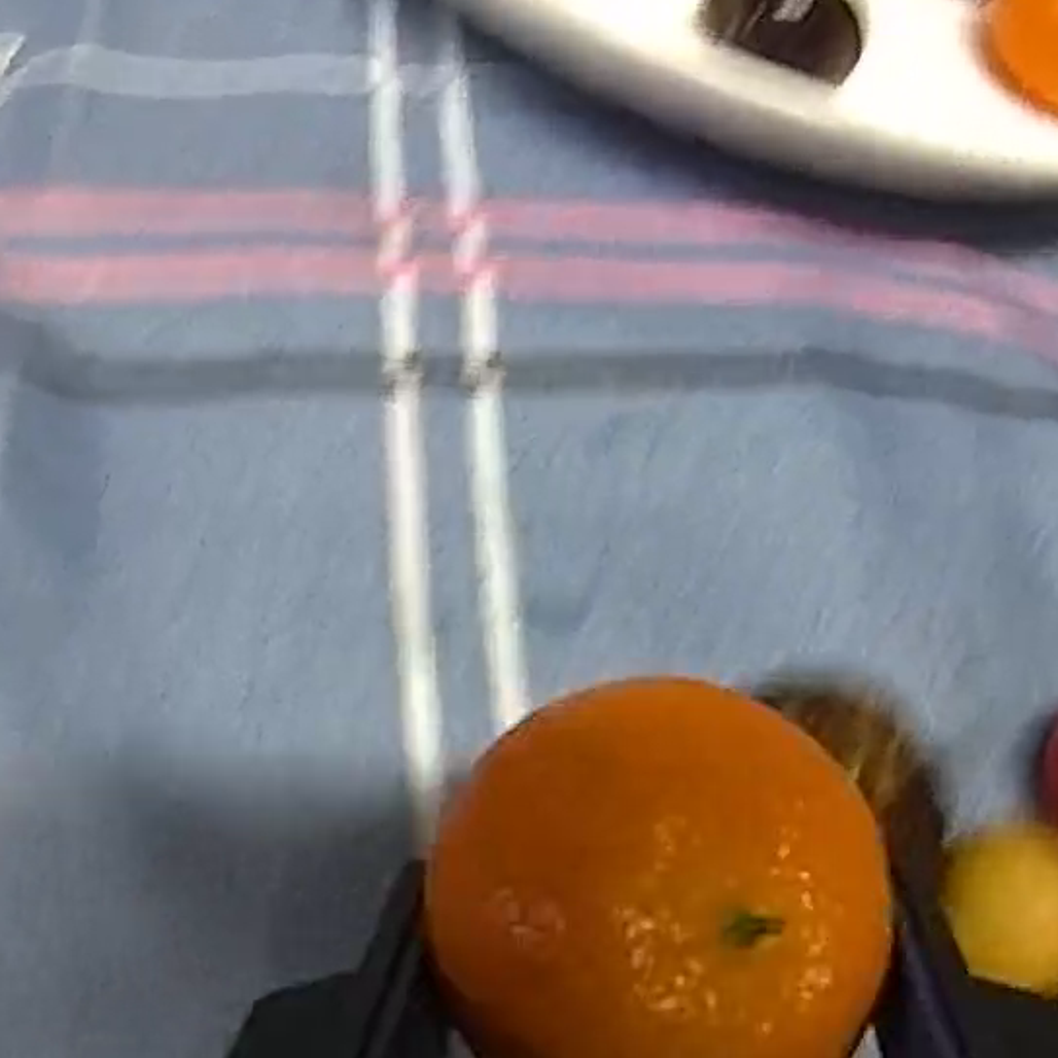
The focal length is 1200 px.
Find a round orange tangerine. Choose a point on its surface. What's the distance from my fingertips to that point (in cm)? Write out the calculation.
Where the fingertips would meet: at (653, 896), depth ≈ 13.1 cm
Round orange tangerine: at (660, 909), depth ≈ 9.4 cm
Ahead = object depth − fingertip depth = 9.4 − 13.1 = -3.7 cm
Right of the fingertips ≈ 0.1 cm
Down from the fingertips ≈ -0.9 cm
Total distance = √(ahead² + right² + down²) = √((-3.7)² + 0.1² + (-0.9)²) = 3.8 cm
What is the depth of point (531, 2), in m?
0.188
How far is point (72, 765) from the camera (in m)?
0.145
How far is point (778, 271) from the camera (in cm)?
22.0
